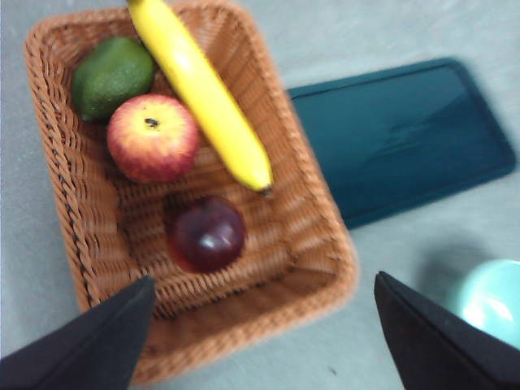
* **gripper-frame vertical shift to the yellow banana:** Up: 4.5 centimetres.
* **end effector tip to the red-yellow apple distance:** 18.4 centimetres.
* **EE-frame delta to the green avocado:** Left: 12.4 centimetres, up: 5.8 centimetres, forward: 20.3 centimetres.
